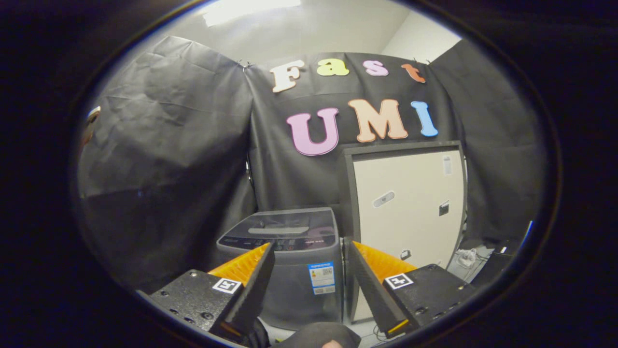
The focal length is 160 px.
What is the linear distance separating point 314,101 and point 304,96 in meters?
0.042

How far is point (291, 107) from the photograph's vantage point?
1.472 feet

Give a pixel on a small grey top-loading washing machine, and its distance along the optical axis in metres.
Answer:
[289,261], 0.184 metres

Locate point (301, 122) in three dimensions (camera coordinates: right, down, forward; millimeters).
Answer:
(-33, -201, 451)

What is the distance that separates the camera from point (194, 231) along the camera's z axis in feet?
0.947

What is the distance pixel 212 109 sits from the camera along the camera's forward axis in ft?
1.110

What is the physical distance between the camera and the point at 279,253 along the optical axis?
18.5 centimetres

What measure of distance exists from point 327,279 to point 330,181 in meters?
0.307

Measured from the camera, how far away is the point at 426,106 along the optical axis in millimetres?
371

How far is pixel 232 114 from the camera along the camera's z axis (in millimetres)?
395

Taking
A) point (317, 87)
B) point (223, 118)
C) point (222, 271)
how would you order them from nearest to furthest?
point (222, 271), point (223, 118), point (317, 87)

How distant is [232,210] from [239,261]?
0.348 meters

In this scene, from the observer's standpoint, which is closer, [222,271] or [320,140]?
[222,271]

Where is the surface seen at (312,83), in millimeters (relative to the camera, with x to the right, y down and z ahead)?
(0, -365, 429)

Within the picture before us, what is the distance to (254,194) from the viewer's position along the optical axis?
429 millimetres

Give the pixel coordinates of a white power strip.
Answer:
(465, 258)

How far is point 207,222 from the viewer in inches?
13.15

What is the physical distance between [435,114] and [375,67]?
0.922 ft

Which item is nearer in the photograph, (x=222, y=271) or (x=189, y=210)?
(x=222, y=271)
